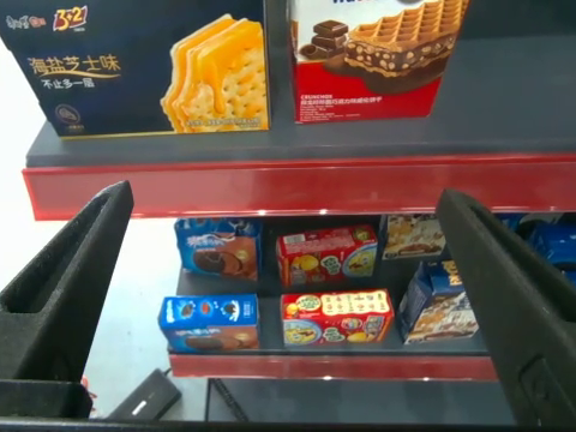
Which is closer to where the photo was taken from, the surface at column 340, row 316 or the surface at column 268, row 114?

It looks like the surface at column 268, row 114 is nearer.

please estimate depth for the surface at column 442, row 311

Looks like 508 millimetres.

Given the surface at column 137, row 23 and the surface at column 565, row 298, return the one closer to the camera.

The surface at column 565, row 298, by the look of it.

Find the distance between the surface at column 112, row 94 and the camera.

It's 253 millimetres away.

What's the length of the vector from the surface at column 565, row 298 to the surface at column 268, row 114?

They're about 213 millimetres apart.

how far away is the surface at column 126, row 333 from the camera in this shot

The depth is 1057 millimetres.

